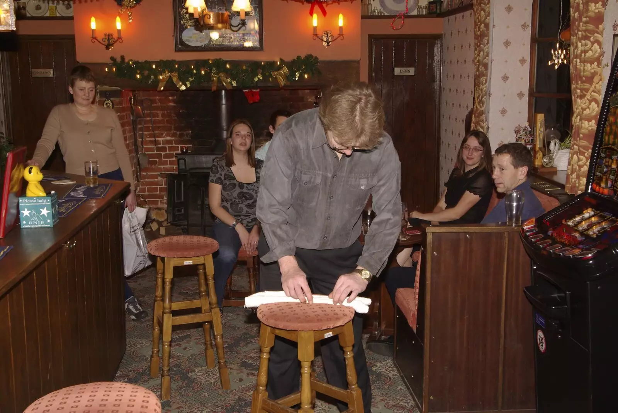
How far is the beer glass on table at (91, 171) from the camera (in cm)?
320.1
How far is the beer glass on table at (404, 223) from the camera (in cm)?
332.2
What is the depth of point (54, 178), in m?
3.463
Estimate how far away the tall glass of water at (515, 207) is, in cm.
262.5
